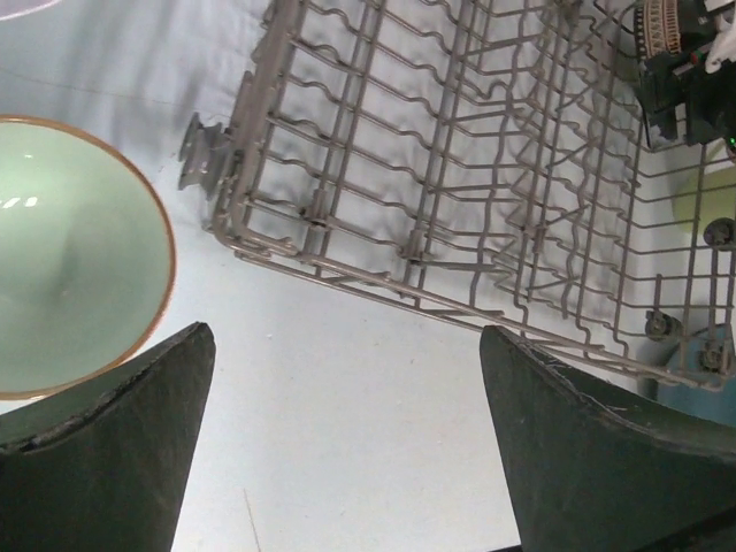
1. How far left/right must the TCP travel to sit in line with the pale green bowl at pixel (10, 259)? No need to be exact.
Roughly 18 centimeters left.
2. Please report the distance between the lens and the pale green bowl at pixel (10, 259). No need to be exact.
Looks like 26 centimeters.
